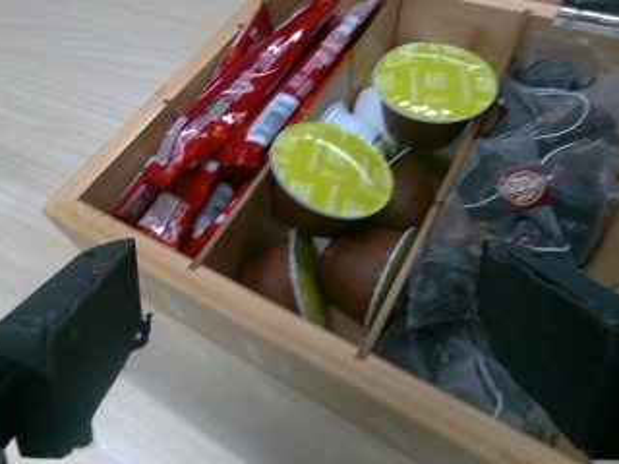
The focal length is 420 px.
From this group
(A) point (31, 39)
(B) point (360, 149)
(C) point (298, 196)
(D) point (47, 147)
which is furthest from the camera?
(A) point (31, 39)

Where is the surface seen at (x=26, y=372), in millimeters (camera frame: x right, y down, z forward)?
(-41, 21, 58)

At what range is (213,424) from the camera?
19.8cm

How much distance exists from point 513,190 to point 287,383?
136mm

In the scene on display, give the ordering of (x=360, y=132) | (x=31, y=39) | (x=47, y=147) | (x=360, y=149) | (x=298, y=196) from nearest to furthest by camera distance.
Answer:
(x=298, y=196)
(x=360, y=149)
(x=360, y=132)
(x=47, y=147)
(x=31, y=39)

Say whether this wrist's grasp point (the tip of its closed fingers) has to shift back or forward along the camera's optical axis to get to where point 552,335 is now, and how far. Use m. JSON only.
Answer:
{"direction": "back", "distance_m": 0.037}

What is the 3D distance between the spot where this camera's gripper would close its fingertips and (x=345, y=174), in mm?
71

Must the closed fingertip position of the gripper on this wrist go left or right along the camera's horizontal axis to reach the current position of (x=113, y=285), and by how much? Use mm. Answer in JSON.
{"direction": "left", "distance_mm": 35}

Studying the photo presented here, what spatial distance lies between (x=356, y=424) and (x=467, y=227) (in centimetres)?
9.9

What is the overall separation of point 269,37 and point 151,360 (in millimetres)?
181

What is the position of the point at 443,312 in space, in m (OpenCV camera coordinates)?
(0.048, 0.029, 0.157)

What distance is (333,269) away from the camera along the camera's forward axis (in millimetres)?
185

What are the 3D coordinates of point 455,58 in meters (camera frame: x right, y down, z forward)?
(0.067, -0.080, 0.201)

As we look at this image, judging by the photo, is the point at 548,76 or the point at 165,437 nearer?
the point at 165,437

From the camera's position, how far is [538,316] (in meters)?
0.08

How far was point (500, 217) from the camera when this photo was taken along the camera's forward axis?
0.20 metres

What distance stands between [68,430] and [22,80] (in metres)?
0.38

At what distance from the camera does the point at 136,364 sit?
0.699 ft

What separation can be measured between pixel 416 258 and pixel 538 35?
0.529 feet

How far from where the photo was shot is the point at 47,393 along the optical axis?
2.30 inches

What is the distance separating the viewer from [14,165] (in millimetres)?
289

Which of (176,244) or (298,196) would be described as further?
(176,244)

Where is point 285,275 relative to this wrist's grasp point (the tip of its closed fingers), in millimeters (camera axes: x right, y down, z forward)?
(-9, 12, 64)

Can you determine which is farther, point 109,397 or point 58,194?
point 109,397

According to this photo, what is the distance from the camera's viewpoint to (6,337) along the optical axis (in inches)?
2.21

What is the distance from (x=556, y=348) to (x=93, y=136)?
317 millimetres

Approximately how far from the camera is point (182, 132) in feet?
0.62
